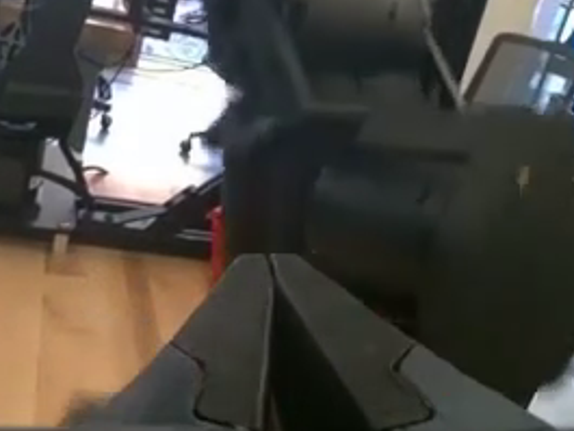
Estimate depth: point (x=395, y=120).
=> approx. 225 mm
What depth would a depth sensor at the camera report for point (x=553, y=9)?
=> approx. 4364 mm
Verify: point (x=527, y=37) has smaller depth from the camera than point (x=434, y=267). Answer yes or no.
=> no
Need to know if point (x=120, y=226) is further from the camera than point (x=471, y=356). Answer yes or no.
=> yes
